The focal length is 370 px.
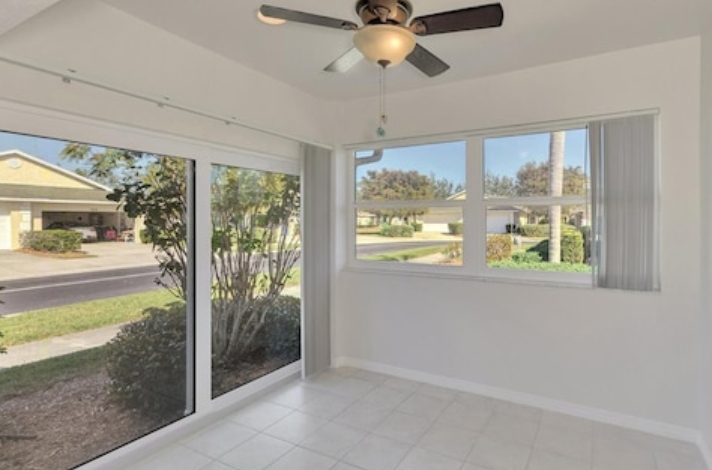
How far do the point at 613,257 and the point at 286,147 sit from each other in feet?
8.83

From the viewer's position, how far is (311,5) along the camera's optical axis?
78.0 inches

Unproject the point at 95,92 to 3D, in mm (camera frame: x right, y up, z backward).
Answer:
(-1387, 780, -2166)

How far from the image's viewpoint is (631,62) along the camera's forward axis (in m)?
2.27

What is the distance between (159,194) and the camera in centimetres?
258

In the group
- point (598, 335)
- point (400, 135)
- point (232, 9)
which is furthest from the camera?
point (400, 135)

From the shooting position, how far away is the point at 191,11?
2.11 meters

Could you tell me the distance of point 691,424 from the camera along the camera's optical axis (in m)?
2.23

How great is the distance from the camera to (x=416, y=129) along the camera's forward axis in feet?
10.6

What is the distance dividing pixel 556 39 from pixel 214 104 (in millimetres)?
2316

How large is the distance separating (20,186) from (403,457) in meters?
2.51

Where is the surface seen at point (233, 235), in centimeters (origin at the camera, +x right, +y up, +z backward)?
(-92, 1, -302)

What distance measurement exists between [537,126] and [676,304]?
152 cm

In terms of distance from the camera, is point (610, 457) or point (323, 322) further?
point (323, 322)

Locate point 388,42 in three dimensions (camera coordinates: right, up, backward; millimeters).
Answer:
(143, 810, -1526)

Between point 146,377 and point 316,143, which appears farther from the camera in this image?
point 316,143

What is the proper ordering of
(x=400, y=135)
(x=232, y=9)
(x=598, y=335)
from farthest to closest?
(x=400, y=135), (x=598, y=335), (x=232, y=9)

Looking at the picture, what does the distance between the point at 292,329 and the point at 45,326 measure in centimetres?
181

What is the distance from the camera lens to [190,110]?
8.09ft

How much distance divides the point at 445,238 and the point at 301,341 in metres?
1.65

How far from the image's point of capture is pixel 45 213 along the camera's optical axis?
2112 mm

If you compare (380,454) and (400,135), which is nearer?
(380,454)

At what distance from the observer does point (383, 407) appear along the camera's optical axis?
293 cm
